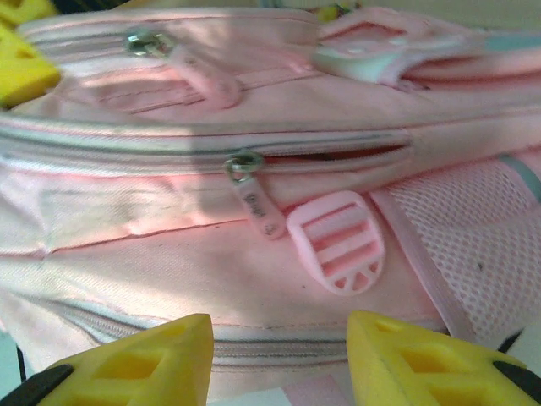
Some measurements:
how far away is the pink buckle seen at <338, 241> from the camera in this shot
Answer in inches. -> 5
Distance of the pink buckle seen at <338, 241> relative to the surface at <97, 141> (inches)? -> 4
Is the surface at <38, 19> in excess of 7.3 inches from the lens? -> no
